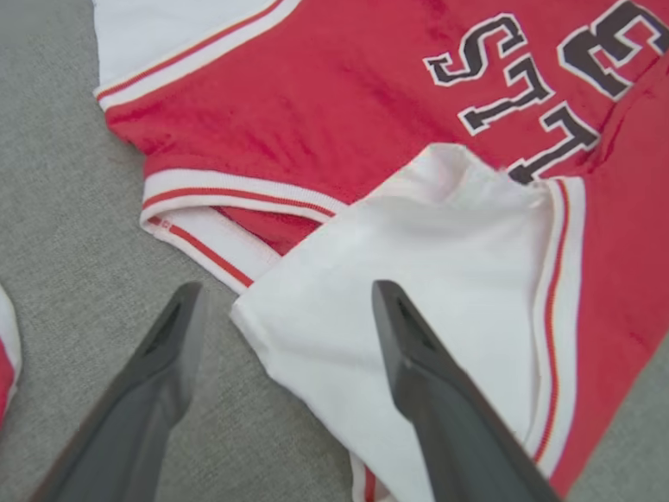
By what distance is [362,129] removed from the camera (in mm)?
196

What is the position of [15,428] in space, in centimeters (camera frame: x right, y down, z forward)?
(-11.7, 6.5, 14.3)

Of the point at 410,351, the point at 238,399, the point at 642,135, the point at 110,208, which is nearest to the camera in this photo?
the point at 410,351

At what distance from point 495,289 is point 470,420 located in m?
0.11

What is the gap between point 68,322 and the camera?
0.16 m

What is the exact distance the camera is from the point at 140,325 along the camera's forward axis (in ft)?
0.53

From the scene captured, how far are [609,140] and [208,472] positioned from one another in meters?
0.22

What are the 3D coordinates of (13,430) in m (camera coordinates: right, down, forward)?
(-0.118, 0.066, 0.143)

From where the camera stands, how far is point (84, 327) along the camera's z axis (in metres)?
0.16

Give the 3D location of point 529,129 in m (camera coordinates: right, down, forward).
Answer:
(0.090, -0.056, 0.204)

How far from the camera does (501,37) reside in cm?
22.3

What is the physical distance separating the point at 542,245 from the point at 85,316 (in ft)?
0.59

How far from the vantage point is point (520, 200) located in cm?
17.2

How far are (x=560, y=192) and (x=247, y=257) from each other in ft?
0.41

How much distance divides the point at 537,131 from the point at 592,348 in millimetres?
100

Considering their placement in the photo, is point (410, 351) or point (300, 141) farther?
point (300, 141)

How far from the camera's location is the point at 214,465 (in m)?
0.15

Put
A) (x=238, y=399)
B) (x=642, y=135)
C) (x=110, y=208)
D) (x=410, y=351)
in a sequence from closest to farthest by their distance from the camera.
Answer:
(x=410, y=351)
(x=238, y=399)
(x=110, y=208)
(x=642, y=135)

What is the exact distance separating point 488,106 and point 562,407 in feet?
0.44

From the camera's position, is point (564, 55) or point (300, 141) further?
point (564, 55)

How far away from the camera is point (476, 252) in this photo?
17.0 cm

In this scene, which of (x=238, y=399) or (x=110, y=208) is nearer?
(x=238, y=399)

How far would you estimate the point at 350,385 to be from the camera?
0.15m
